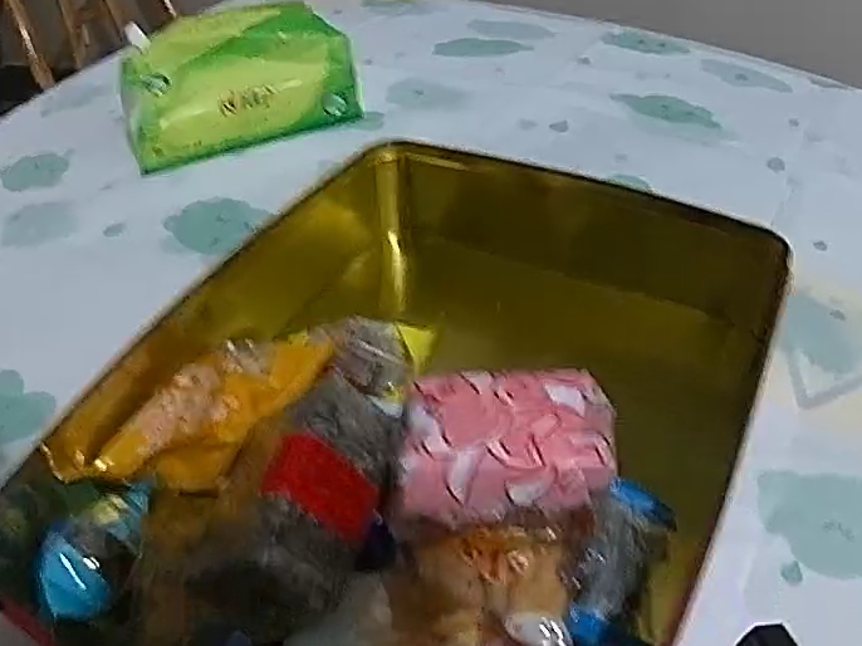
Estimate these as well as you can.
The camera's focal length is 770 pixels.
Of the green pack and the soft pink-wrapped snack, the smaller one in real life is the soft pink-wrapped snack.
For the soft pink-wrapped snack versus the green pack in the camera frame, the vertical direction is down.
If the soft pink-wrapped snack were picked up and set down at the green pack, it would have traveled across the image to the left.
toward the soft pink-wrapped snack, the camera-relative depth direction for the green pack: closer
